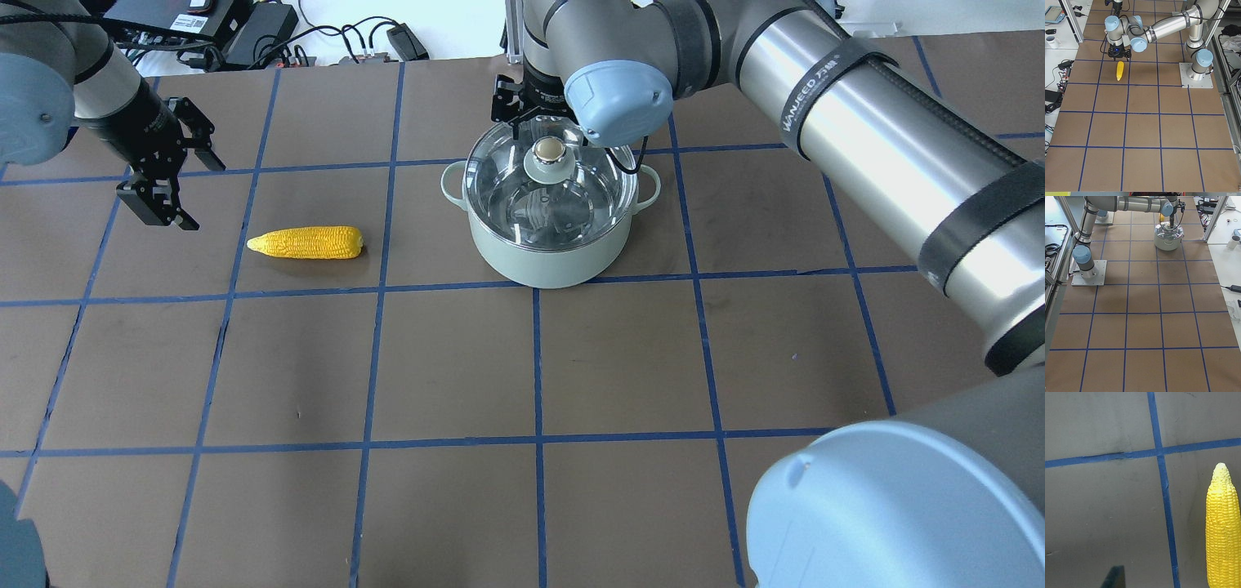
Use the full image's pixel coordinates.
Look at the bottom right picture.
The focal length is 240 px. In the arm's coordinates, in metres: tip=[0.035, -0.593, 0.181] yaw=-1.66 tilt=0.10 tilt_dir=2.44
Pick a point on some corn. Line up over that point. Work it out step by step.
Corn: pixel (1224, 535)
Spot straight below the gripper: (1192, 502)
Error right in the picture ≈ 0.042 m
Error up in the picture ≈ -0.030 m
Picture right, in the arm's axes = (cos(yaw), sin(yaw)) = (cos(-1.66), sin(-1.66)) = (-0.089, -0.996)
Picture up, in the arm's axes = (-sin(yaw), cos(yaw)) = (0.996, -0.089)
Move = error right * picture right + error up * picture up = 0.042 * (-0.089, -0.996) + (-0.030) * (0.996, -0.089) = (-0.034, -0.039) m
Target = tip + move = (0.035, -0.593) + (-0.034, -0.039) = (0.001, -0.632) m
Length of the move = sqrt((-0.034)^2 + (-0.039)^2) = 0.052 m
Lined up before moving (within 0.02 m)? 0.052 >= 0.02, so no
